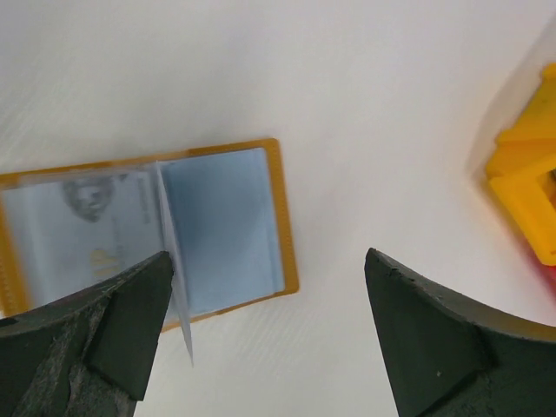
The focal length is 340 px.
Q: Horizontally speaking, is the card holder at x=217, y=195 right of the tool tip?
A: no
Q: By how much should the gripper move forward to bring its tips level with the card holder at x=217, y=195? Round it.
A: 6 centimetres
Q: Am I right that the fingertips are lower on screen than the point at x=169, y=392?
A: no
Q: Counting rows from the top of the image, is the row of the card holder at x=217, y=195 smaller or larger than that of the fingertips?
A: smaller
